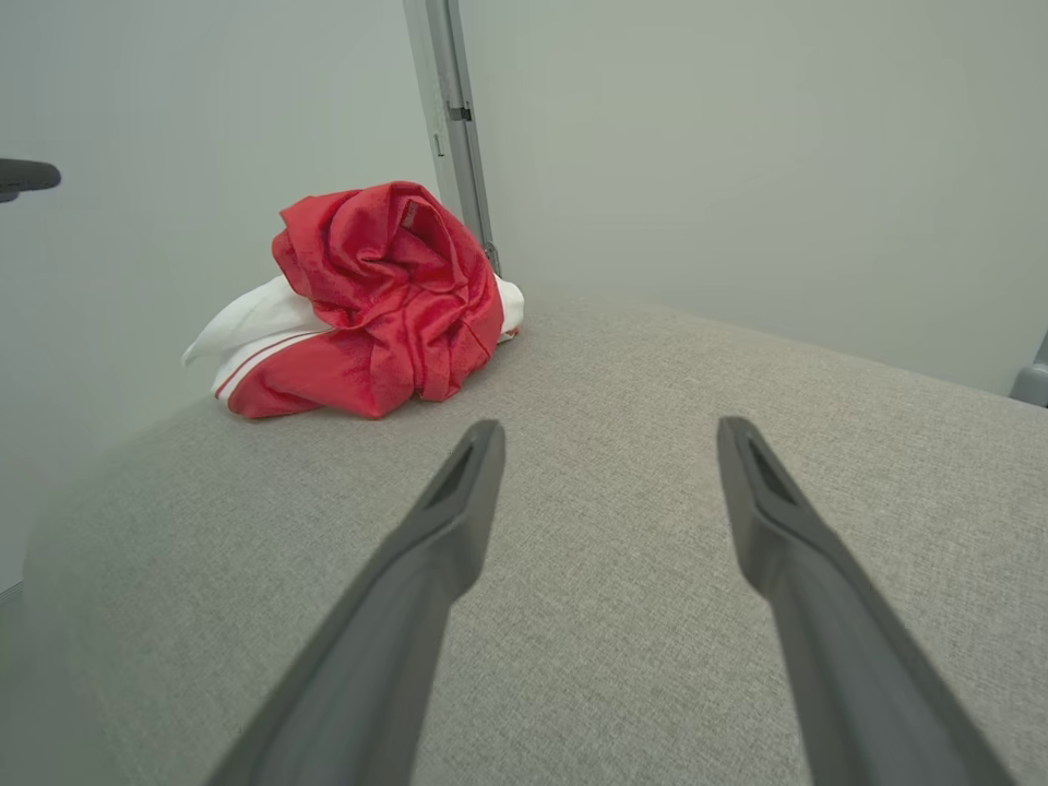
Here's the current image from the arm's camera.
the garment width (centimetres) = 21.1
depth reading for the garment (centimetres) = 38.5
